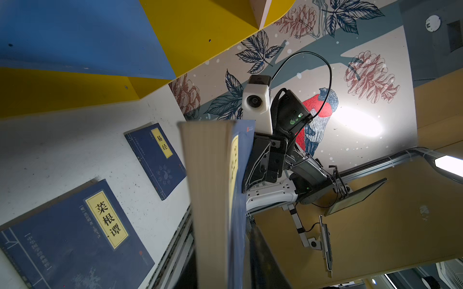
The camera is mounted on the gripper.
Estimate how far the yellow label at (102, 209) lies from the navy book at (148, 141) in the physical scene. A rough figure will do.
It comes to 20 centimeters.
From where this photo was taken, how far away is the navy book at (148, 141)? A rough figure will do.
Roughly 45 centimeters from the viewpoint.
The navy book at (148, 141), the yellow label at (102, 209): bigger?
The navy book, in real size.
